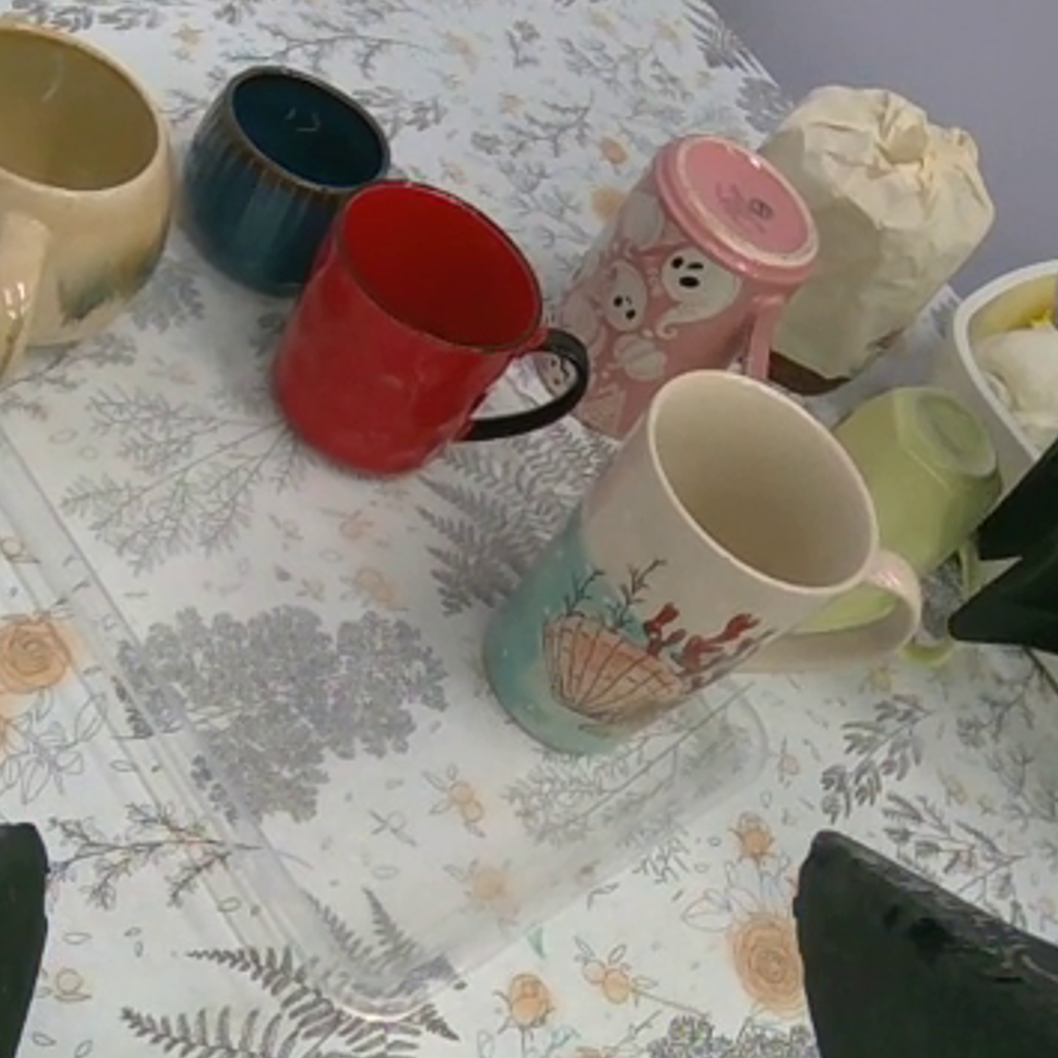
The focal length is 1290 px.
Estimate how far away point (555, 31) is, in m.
0.79
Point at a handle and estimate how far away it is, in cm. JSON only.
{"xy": [16, 263], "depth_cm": 41.9}
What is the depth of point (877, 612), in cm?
47.1
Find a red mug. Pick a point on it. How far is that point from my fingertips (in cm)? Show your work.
Where the fingertips would meet: at (410, 858), depth ≈ 14.9 cm
Red mug: at (374, 341), depth ≈ 47.7 cm
Forward = object depth - fingertip depth = 47.7 - 14.9 = 32.8 cm
Right of the fingertips ≈ -1.8 cm
Down from the fingertips ≈ -15.1 cm
Straight-line distance = √(forward² + right² + down²) = √(32.8² + (-1.8)² + (-15.1)²) = 36.2 cm
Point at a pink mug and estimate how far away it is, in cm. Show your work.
Location: (698, 263)
Edges: (607, 433), (764, 163)
Size in pixels = √((764 - 607)² + (433 - 163)²) = 312 px
True size ≈ 13.8 cm
Depth = focal length × true size / size in pixels = 1290 × 13.8 / 312 = 57.1 cm
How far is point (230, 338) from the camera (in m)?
0.55
